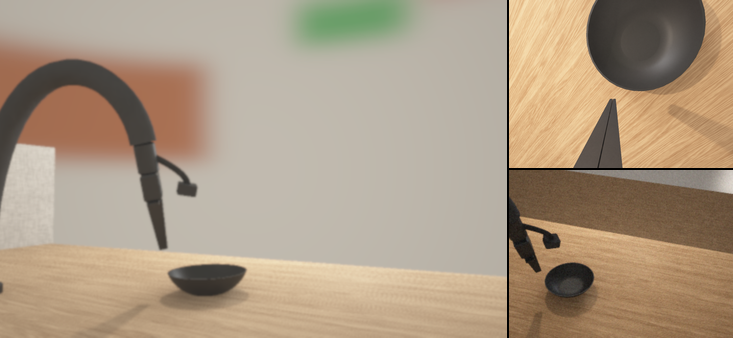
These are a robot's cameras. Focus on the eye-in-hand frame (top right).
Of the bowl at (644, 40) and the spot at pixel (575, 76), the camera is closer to the bowl at (644, 40).
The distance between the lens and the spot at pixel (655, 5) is 0.165m.
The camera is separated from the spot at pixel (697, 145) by 0.198m.
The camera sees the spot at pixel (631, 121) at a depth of 0.221m.
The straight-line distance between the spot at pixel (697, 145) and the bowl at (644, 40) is 0.223m.
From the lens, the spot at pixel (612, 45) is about 0.195m away.
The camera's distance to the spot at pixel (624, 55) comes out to 0.197m.
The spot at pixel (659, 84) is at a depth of 0.156m.
